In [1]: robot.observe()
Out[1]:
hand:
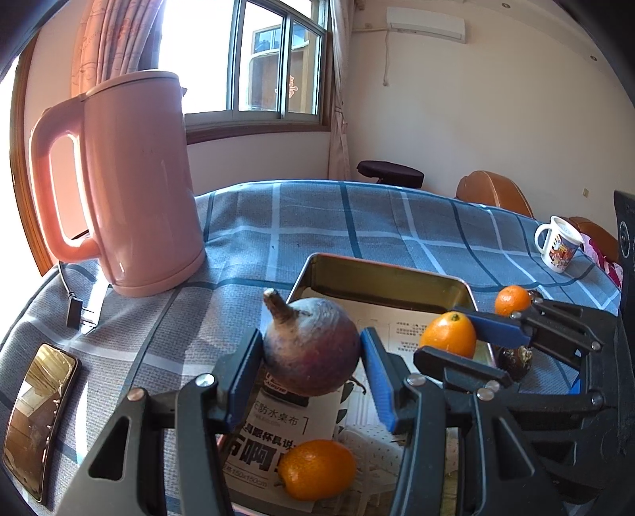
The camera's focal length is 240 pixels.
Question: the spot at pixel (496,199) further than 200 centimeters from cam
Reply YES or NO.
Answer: NO

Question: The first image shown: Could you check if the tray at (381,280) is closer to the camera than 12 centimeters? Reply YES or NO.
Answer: NO

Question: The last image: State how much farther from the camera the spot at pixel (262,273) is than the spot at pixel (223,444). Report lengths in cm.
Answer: 16.0 centimeters

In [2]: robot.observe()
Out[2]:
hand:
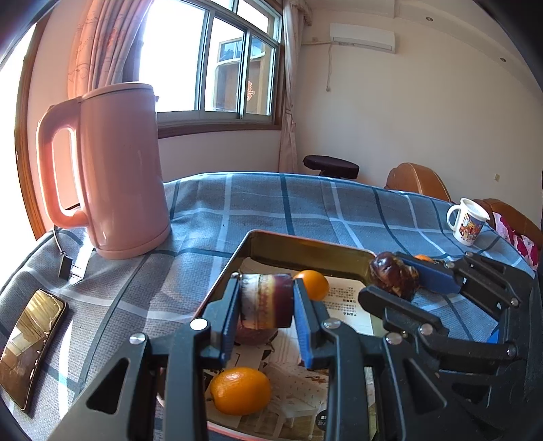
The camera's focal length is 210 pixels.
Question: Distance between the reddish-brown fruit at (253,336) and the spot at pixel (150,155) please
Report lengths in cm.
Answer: 25.4 centimeters

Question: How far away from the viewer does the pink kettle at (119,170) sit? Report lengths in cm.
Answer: 20.1 centimeters

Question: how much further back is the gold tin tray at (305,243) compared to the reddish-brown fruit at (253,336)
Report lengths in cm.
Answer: 7.6 centimeters

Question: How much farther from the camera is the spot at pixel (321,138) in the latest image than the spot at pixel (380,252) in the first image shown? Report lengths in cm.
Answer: 197.8 centimeters

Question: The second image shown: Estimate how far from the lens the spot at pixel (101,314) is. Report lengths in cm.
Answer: 14.9 centimeters

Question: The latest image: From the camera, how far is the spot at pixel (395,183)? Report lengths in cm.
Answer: 160.8 centimeters

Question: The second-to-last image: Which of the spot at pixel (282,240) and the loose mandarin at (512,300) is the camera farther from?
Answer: the spot at pixel (282,240)

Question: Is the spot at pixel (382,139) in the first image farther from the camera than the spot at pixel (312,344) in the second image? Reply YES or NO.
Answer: YES

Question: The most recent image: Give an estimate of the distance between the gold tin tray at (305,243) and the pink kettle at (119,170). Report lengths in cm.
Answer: 24.4 centimeters

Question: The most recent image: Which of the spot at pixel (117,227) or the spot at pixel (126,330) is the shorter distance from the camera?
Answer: the spot at pixel (126,330)

